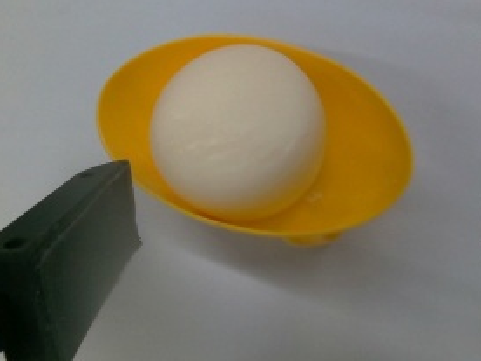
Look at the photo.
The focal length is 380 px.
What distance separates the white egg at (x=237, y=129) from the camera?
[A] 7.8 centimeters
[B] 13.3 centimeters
[B] 13.3 centimeters
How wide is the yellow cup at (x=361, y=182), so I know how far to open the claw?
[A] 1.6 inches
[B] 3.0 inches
[B] 3.0 inches
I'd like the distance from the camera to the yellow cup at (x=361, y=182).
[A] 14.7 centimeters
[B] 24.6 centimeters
[A] 14.7 centimeters
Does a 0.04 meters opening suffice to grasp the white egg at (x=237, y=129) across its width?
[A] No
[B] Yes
[A] No
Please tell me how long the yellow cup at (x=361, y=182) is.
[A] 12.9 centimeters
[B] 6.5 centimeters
[A] 12.9 centimeters
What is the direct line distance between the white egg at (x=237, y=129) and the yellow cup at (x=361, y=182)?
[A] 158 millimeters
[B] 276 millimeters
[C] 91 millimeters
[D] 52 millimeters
[D] 52 millimeters
